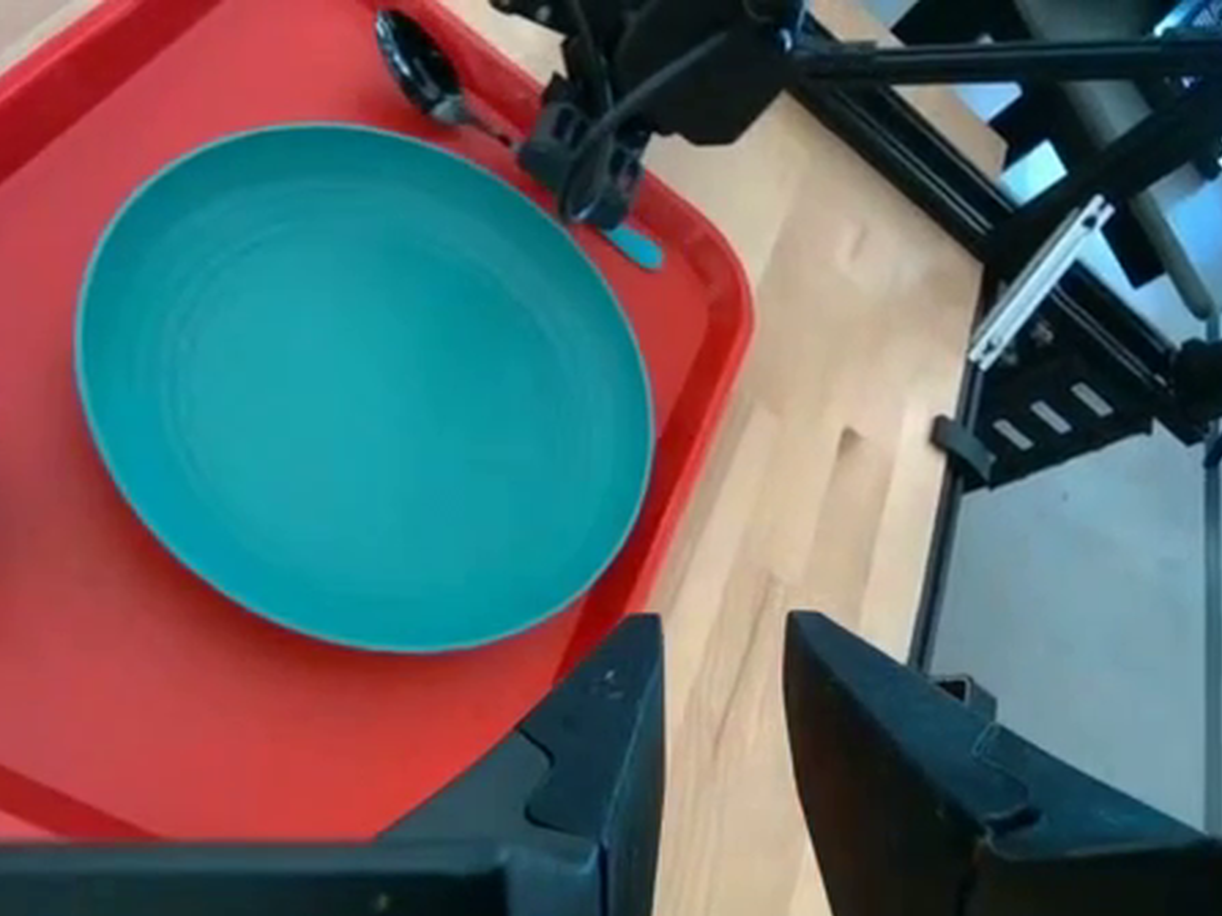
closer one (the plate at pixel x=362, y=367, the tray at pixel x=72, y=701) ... The tray
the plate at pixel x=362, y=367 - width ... 25.2 cm
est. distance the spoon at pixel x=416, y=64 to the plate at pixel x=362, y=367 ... 18.2 cm
